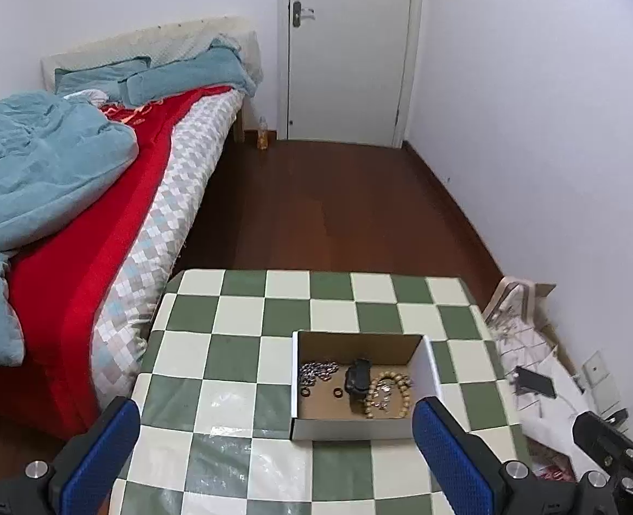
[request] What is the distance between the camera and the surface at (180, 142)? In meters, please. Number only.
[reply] 0.978
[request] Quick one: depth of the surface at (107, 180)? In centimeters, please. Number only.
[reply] 67.8
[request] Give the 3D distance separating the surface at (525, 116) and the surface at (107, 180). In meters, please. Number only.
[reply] 1.434
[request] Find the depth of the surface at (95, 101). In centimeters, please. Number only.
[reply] 143.9
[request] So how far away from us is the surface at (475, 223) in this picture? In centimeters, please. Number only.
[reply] 149.4
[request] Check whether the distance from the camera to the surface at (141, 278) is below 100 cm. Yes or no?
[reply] Yes.
